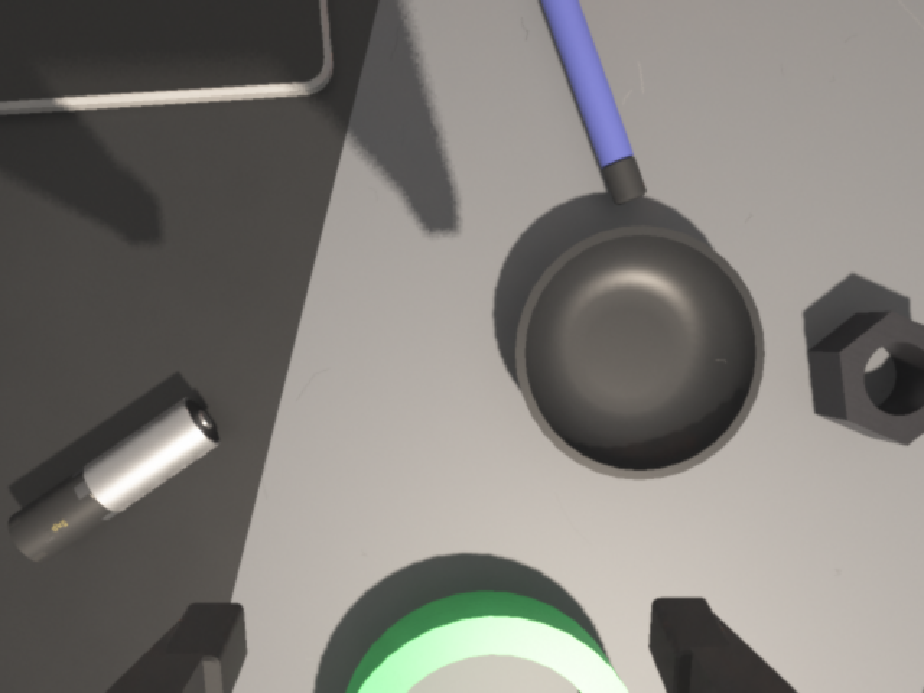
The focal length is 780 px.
By my estimate, the battery is 24 cm from the camera.
By my estimate, the marker is 25 cm from the camera.
By my estimate, the bowl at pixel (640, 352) is 26 cm from the camera.
By my estimate, the nut is 25 cm from the camera.
By my estimate, the spot at pixel (322, 171) is 26 cm from the camera.
